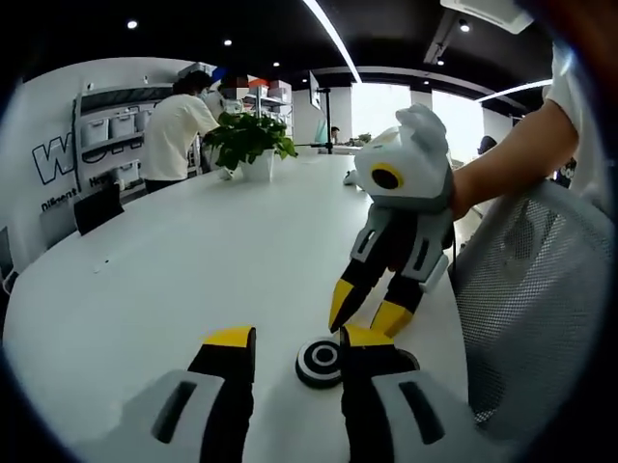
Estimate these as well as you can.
**pixel (465,330) vs pixel (156,230), which is further away
Tell me briefly.**
Comparing how far pixel (465,330) and pixel (156,230) are from the camera, the farther is pixel (156,230).

**Which one is more in the foreground, pixel (341,293) or pixel (255,233)? Tell me briefly.**
Out of pixel (341,293) and pixel (255,233), closest to the camera is pixel (341,293).

**How far does the camera sit from pixel (463,312), in cm? Round it. Tell me briefly.**
Pixel (463,312) lies at roughly 19 cm from the camera.

**So how far away from us is pixel (152,303) in this picture, in cm? Round it. Tell me briefly.**
Relative to the camera, pixel (152,303) sits at a depth of 20 cm.

**does the camera sit more than 30 cm from pixel (374,204)**
No.

**How far is it from pixel (156,230) over to pixel (152,303), in cm? Round it. Tell me briefly.**
From pixel (156,230) to pixel (152,303) it is 29 cm.

**Based on this photo, what's the distance between pixel (465,330) and pixel (463,312), in cm? Round it. Tell me briefly.**
In the real scene, pixel (465,330) and pixel (463,312) are separated by 3 cm, point to point.

**how far is it pixel (255,233) to pixel (374,204)
Use cm. Round it. Tell me briefly.**
The straight-line distance between pixel (255,233) and pixel (374,204) is 24 cm.

